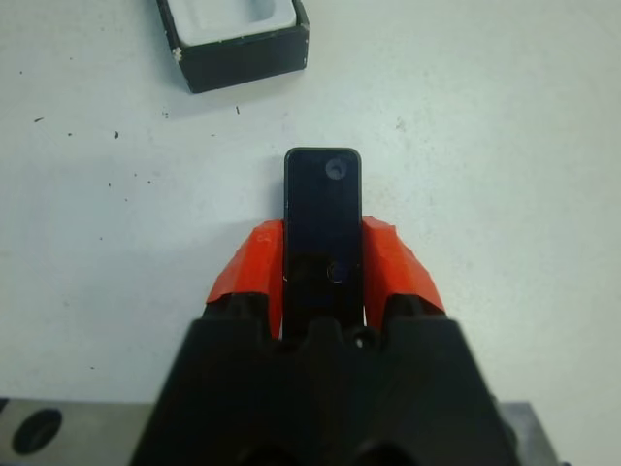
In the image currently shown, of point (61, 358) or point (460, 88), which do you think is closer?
point (61, 358)

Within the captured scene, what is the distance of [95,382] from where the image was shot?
0.11 meters

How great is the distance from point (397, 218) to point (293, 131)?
2.21 inches

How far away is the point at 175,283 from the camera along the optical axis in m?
0.11

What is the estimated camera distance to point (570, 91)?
133 mm

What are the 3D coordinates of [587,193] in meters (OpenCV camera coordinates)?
(0.122, -0.026, 0.130)

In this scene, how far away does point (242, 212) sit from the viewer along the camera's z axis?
0.378 ft

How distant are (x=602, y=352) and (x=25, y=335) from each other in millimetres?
236

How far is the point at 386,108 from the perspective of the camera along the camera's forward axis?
0.12 m

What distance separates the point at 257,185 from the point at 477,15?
12.9 centimetres

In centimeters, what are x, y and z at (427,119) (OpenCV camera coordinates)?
(4.6, -5.7, 12.5)

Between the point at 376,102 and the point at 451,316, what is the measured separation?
96 millimetres

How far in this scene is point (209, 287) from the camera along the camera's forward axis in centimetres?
11.2

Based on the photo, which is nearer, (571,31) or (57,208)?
(57,208)

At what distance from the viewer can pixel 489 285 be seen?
0.12m

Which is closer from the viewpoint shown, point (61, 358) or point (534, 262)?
point (61, 358)

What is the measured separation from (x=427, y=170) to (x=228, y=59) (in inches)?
3.48

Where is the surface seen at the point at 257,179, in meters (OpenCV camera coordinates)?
(-0.025, -0.029, 0.117)

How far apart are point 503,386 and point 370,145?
11.6cm

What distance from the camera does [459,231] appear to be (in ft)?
0.41

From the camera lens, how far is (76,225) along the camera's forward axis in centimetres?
10.9
